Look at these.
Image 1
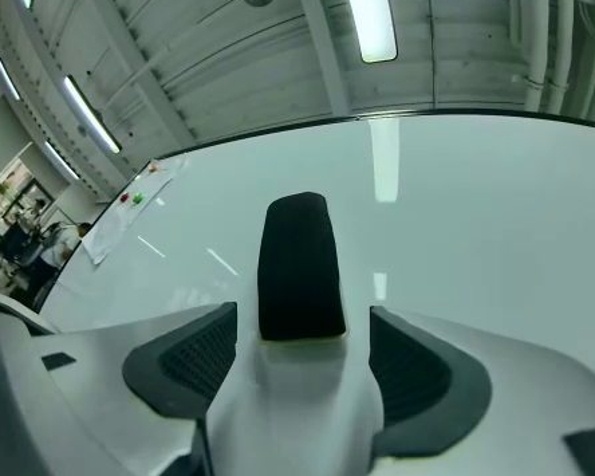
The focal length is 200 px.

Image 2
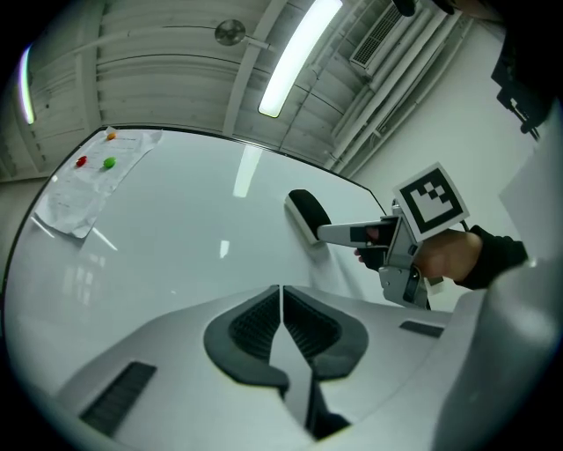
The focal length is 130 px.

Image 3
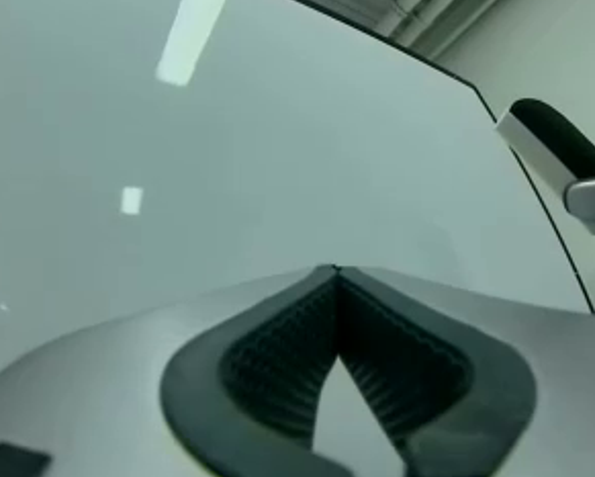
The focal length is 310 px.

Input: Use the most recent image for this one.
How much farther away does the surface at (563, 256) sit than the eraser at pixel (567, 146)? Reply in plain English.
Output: The depth of the surface at (563, 256) exceeds that of the eraser at pixel (567, 146) by 12.5 in.
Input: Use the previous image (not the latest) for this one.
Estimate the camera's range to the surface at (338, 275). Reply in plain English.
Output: The camera sees the surface at (338, 275) at a depth of 9.1 in.
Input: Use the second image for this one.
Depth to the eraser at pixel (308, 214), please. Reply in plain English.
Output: Along the camera's viewing axis, the eraser at pixel (308, 214) is 9.4 in out.
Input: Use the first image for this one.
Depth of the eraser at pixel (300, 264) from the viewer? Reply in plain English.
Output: The eraser at pixel (300, 264) is at a depth of 4.9 in.
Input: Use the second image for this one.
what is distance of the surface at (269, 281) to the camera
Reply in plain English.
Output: The z-distance from the camera to the surface at (269, 281) is 6.9 in.
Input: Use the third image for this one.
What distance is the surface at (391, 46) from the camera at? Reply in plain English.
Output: The distance from the camera to the surface at (391, 46) is 17.3 in.
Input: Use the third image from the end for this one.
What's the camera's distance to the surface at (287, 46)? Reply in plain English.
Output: The estimated depth of the surface at (287, 46) from the camera is 38.8 in.
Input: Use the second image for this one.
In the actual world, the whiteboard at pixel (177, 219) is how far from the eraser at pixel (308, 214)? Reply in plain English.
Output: The segment joining the whiteboard at pixel (177, 219) and the eraser at pixel (308, 214) has a length of 8.4 in.
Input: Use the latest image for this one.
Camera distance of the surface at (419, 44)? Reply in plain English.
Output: The surface at (419, 44) is at a depth of 61.0 in.
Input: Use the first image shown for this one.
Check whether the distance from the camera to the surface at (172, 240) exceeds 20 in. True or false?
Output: False
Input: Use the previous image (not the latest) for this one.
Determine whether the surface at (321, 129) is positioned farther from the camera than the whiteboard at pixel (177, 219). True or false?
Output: True
